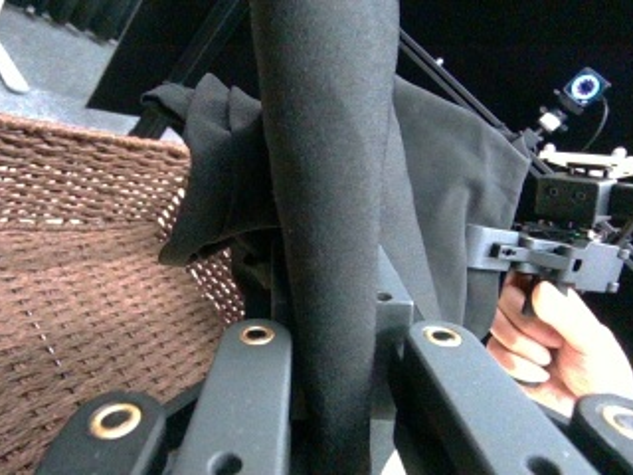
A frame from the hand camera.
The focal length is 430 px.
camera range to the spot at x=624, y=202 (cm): 28.8
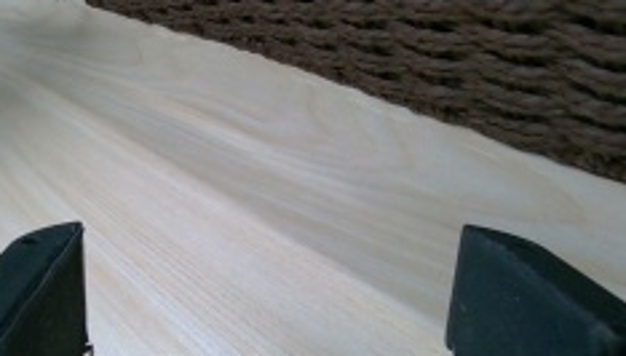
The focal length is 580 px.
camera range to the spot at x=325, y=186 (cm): 22.0
